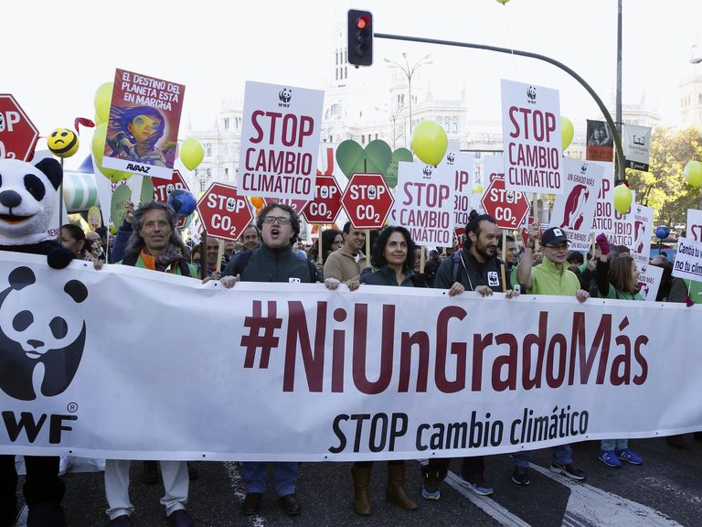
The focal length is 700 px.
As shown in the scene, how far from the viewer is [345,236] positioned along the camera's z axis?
8.27 meters

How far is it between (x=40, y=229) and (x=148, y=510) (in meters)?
1.94

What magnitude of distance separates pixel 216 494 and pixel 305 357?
1.33m

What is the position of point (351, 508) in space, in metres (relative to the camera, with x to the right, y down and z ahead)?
(0.00, 1.63, 4.69)

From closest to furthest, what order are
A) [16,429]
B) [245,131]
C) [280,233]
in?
[16,429] < [280,233] < [245,131]

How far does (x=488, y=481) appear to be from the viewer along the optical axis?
5.27 m

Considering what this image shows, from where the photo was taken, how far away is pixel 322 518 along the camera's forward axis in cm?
449

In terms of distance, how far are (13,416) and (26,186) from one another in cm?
128

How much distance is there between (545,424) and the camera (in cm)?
500

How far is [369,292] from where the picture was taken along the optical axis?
4.60 m

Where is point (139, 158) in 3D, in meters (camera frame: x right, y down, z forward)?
(-2.00, -0.99, 6.72)

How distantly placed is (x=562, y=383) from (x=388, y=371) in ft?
4.60

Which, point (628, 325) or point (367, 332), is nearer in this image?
point (367, 332)

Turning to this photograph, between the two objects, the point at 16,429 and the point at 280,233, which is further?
the point at 280,233

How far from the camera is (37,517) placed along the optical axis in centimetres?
377

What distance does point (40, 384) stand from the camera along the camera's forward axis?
398 cm

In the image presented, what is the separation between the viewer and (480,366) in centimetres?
483

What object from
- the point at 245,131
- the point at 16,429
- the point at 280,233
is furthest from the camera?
the point at 245,131

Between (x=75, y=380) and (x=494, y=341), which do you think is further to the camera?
(x=494, y=341)

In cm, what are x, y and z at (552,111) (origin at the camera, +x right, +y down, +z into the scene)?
(189, -143, 654)

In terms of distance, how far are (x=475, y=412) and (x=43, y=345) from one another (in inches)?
109

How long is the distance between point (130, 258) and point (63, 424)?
1.19 m

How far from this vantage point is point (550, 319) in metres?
5.09
